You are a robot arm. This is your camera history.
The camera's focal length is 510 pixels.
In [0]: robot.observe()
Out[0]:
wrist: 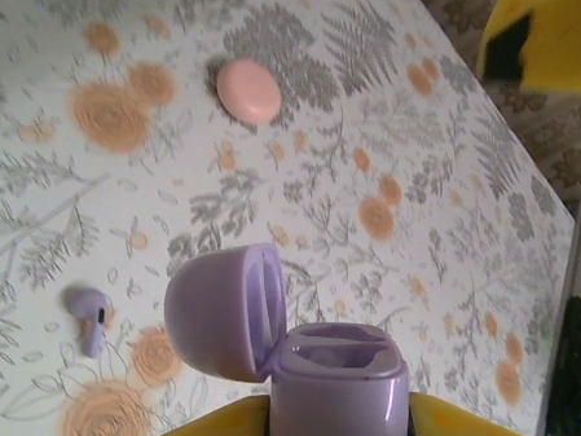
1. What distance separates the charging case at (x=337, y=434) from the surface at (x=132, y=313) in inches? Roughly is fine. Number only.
9
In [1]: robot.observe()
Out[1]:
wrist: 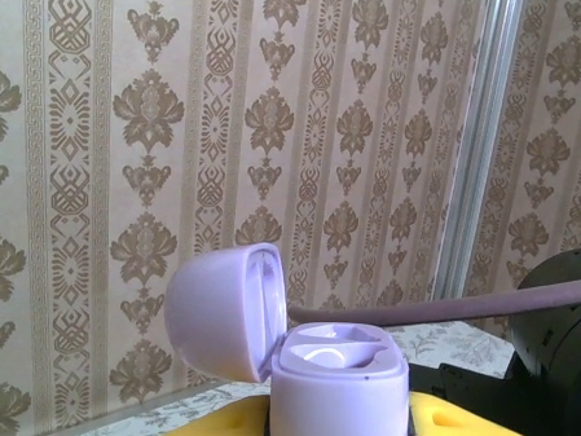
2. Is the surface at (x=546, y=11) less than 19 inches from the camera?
No
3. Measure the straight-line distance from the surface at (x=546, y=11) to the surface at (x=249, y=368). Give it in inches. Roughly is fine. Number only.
34
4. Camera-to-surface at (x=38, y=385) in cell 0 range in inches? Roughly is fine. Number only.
9
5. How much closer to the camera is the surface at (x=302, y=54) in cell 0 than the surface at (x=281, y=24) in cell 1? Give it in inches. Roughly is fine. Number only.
4
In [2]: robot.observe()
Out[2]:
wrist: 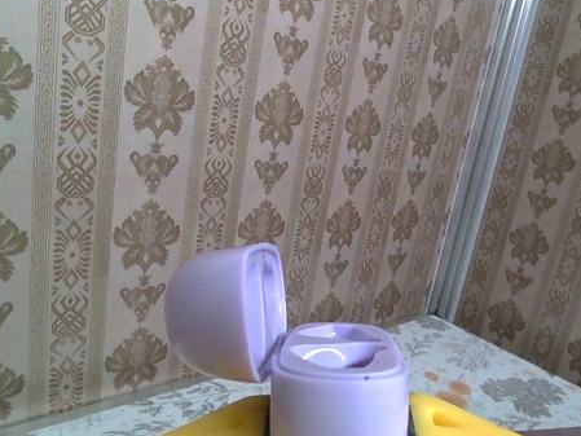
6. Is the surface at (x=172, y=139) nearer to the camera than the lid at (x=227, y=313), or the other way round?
lid at (x=227, y=313)
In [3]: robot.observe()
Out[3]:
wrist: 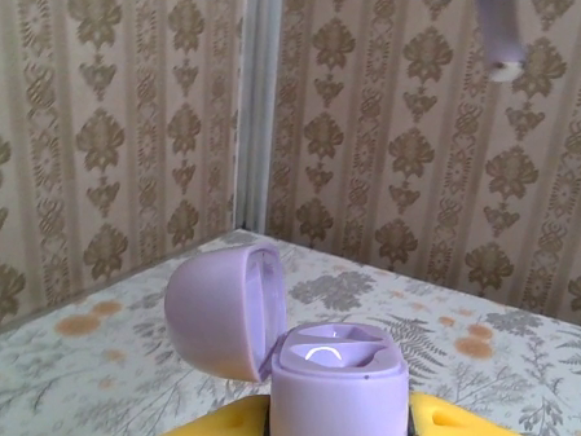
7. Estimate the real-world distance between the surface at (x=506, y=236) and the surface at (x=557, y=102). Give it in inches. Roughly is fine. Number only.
7
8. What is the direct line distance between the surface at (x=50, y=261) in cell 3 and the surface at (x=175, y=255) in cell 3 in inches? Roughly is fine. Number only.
8
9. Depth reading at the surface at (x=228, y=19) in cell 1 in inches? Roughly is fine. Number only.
20
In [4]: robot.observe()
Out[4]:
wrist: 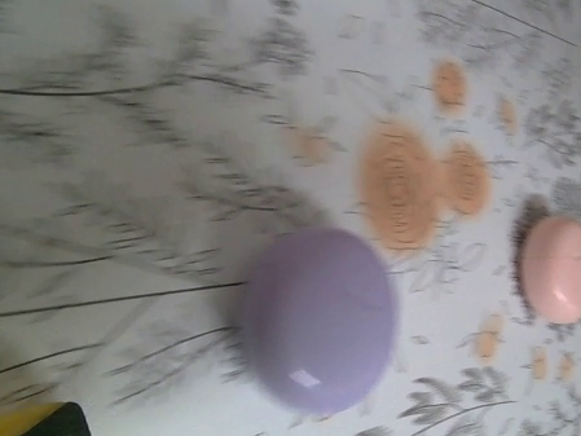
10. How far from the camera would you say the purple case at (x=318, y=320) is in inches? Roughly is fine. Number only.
5
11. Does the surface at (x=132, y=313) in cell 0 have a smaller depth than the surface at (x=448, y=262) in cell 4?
No
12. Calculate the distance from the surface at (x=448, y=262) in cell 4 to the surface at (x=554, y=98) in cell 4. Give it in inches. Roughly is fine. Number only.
5
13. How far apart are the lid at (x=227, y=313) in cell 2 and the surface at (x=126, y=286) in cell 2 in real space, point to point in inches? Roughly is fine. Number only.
18
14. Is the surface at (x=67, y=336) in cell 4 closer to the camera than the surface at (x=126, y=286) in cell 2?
Yes
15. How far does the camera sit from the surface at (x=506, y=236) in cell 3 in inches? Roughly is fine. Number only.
27
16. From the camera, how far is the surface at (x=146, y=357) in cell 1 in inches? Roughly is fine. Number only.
21
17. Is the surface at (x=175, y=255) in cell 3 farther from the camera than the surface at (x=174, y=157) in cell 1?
Yes
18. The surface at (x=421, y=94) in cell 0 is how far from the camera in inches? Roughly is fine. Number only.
22
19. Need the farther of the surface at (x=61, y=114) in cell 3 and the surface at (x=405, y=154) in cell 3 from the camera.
surface at (x=405, y=154) in cell 3
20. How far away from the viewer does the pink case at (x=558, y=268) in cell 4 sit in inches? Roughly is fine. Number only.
8
